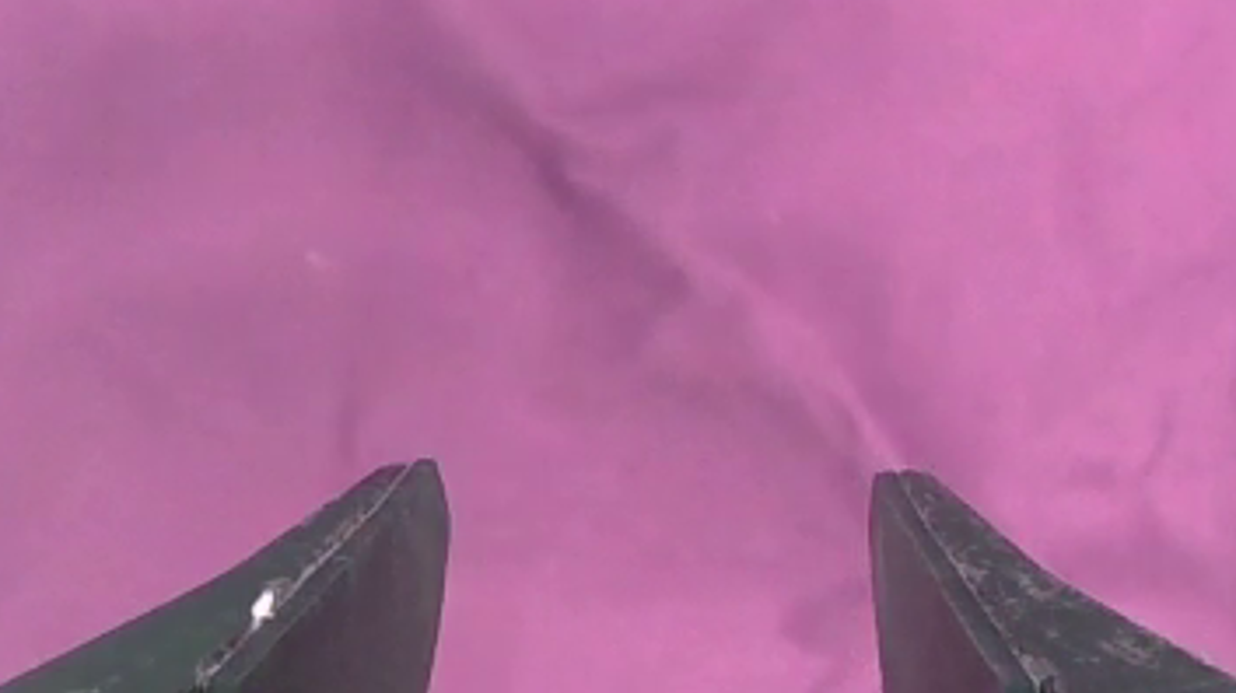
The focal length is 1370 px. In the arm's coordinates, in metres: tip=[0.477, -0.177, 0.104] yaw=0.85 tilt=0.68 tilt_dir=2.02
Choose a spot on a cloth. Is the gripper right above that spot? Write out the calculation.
Cloth: pixel (670, 8)
Where the gripper would land: (522, 318)
Gap right in the image ≈ 0.024 m
Gap up in the image ≈ 0.049 m
Image right, in the arm's axes = (cos(yaw), sin(yaw)) = (cos(0.85), sin(0.85)) = (0.660, 0.751)
Image up, in the arm's axes = (-sin(yaw), cos(yaw)) = (-0.751, 0.660)
Move = gap right × image right + gap up × image up = 0.024 × (0.660, 0.751) + 0.049 × (-0.751, 0.660) = (-0.021, 0.050) m
Target = tip + move = (0.477, -0.177) + (-0.021, 0.050) = (0.456, -0.127) m
Distance to move = √((-0.021)² + 0.050²) = 0.054 m
Lined up (within 0.02 m)? 0.054 ≥ 0.02, so no
